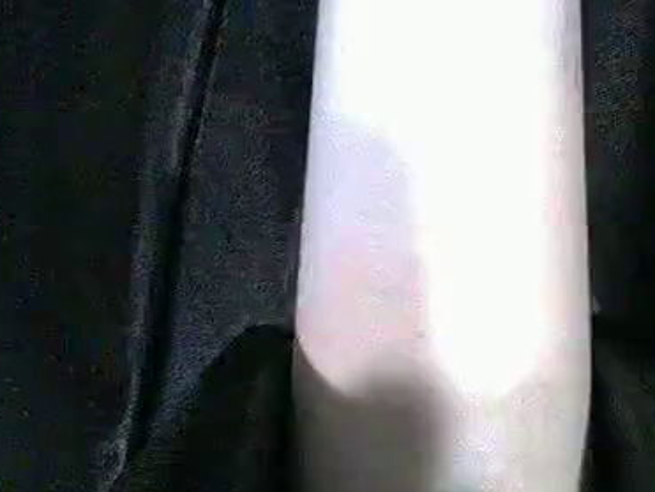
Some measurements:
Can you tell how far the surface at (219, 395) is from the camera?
0.084 m

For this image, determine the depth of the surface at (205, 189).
0.120 m

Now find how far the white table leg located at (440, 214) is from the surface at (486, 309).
0.013 m

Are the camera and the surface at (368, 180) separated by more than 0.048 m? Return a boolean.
true

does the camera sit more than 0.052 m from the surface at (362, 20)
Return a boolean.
true

